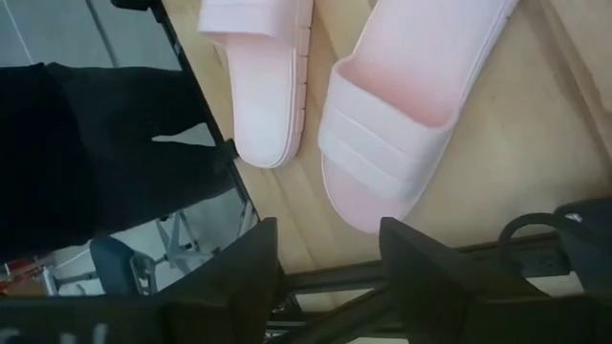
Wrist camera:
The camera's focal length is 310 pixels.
The gripper's remaining advance to be level with the strap near (230,17) is 191 mm.
Aligning the claw with the strap near (230,17) in the gripper frame takes 74 mm left and 86 mm up.
